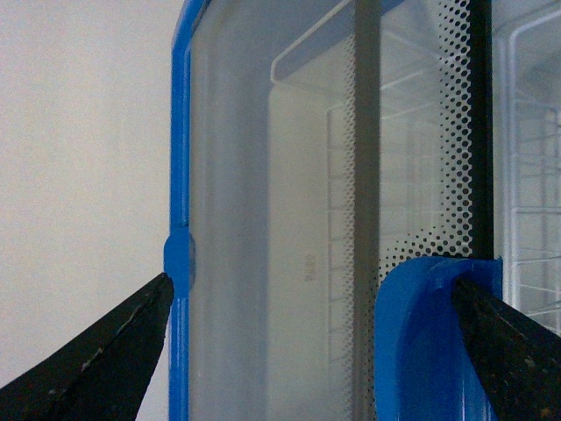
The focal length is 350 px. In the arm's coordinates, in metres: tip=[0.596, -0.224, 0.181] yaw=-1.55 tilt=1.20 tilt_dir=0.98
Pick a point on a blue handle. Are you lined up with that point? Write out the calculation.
Blue handle: pixel (424, 341)
Where the gripper would land if it went straight down: (374, 284)
Gap right in the picture ≈ 0.019 m
Gap up in the picture ≈ -0.012 m
Picture right, in the arm's axes = (cos(yaw), sin(yaw)) = (cos(-1.55), sin(-1.55)) = (0.021, -1.000)
Picture up, in the arm's axes = (-sin(yaw), cos(yaw)) = (1.000, 0.021)
Move = gap right × picture right + gap up × picture up = 0.019 × (0.021, -1.000) + (-0.012) × (1.000, 0.021) = (-0.012, -0.019) m
Goal = tip + move = (0.596, -0.224) + (-0.012, -0.019) = (0.584, -0.243) m
Distance to move = √((-0.012)² + (-0.019)²) = 0.022 m
Lined up (within 0.02 m)? 0.022 ≥ 0.02, so no
